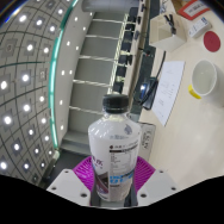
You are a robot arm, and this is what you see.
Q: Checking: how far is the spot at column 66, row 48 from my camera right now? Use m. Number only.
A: 3.07
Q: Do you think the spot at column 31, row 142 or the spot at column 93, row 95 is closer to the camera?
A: spot at column 31, row 142
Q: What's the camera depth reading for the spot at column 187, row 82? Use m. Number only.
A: 0.28
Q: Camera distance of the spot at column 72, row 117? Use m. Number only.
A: 5.28
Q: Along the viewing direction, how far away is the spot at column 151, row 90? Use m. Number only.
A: 0.57
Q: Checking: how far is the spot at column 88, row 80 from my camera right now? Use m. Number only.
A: 4.94
